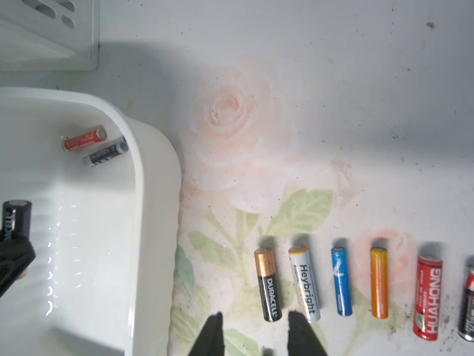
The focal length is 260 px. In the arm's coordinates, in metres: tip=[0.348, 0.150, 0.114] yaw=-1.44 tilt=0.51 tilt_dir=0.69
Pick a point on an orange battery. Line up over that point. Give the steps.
Orange battery: pixel (379, 256)
Where the gripper would land: (287, 242)
Error right in the picture ≈ 0.062 m
Error up in the picture ≈ 0.000 m
Picture right, in the arm's axes = (cos(yaw), sin(yaw)) = (cos(-1.44), sin(-1.44)) = (0.130, -0.991)
Picture up, in the arm's axes = (-sin(yaw), cos(yaw)) = (0.991, 0.130)
Move = error right × picture right + error up × picture up = 0.062 × (0.130, -0.991) + 0.000 × (0.991, 0.130) = (0.008, -0.061) m
New position = tip + move = (0.348, 0.150) + (0.008, -0.061) = (0.356, 0.089) m
Distance to move = √(0.008² + (-0.061)²) = 0.062 m
Lined up to begin with (within 0.02 m)? 0.062 ≥ 0.02, so no
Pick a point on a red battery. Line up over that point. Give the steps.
Red battery: pixel (429, 265)
Where the gripper would land: (287, 242)
Error right in the picture ≈ 0.089 m
Error up in the picture ≈ -0.003 m
Picture right, in the arm's axes = (cos(yaw), sin(yaw)) = (cos(-1.44), sin(-1.44)) = (0.130, -0.991)
Picture up, in the arm's axes = (-sin(yaw), cos(yaw)) = (0.991, 0.130)
Move = error right × picture right + error up × picture up = 0.089 × (0.130, -0.991) + (-0.003) × (0.991, 0.130) = (0.009, -0.089) m
New position = tip + move = (0.348, 0.150) + (0.009, -0.089) = (0.357, 0.061) m
Distance to move = √(0.009² + (-0.089)²) = 0.089 m
Lined up to begin with (within 0.02 m)? 0.089 ≥ 0.02, so no
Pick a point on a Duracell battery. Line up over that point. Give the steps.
Duracell battery: pixel (264, 254)
Where the gripper would land: (287, 242)
Error right in the picture ≈ -0.015 m
Error up in the picture ≈ -0.006 m
Picture right, in the arm's axes = (cos(yaw), sin(yaw)) = (cos(-1.44), sin(-1.44)) = (0.130, -0.991)
Picture up, in the arm's axes = (-sin(yaw), cos(yaw)) = (0.991, 0.130)
Move = error right × picture right + error up × picture up = -0.015 × (0.130, -0.991) + (-0.006) × (0.991, 0.130) = (-0.008, 0.014) m
New position = tip + move = (0.348, 0.150) + (-0.008, 0.014) = (0.340, 0.164) m
Distance to move = √((-0.008)² + 0.014²) = 0.016 m
Lined up to begin with (within 0.02 m)? 0.016 < 0.02, so yes
